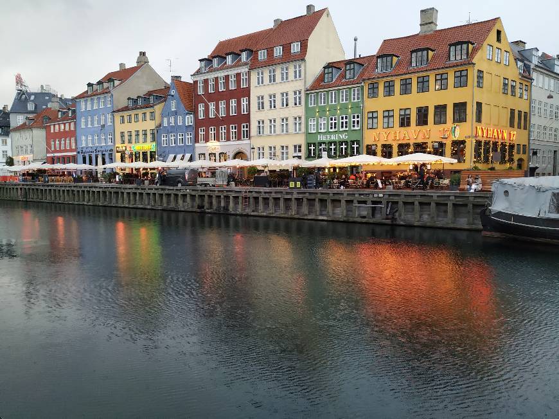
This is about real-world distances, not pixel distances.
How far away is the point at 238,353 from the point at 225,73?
60246 millimetres

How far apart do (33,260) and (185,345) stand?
13574mm

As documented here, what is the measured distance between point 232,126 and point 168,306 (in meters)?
54.6

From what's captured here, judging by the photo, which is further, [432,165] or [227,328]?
[432,165]

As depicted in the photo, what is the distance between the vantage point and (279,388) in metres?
8.97

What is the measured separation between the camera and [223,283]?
17.2 m

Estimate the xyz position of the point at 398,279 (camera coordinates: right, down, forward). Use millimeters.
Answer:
(3830, 2252, 17688)

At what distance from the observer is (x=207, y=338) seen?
11.4 m

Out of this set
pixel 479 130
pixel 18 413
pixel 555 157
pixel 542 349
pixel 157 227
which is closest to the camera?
pixel 18 413

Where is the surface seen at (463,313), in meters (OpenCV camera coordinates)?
(4.52, 2.55, 13.45)

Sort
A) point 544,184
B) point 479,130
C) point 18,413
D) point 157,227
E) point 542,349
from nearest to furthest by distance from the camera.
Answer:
1. point 18,413
2. point 542,349
3. point 544,184
4. point 157,227
5. point 479,130

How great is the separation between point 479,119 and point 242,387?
4454cm

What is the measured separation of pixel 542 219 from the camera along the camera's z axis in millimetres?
24766

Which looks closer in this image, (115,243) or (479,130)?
(115,243)

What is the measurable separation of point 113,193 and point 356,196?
29.4 metres

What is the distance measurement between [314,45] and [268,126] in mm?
10423

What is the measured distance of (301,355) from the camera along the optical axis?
34.1 feet

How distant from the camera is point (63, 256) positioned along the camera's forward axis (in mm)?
23156

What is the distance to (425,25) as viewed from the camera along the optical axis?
177ft

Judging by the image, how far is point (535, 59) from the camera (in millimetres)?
59094

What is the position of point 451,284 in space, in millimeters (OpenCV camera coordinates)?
(5307, 2311, 16906)

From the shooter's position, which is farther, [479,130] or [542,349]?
[479,130]

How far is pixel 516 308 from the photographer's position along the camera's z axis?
14.1 meters
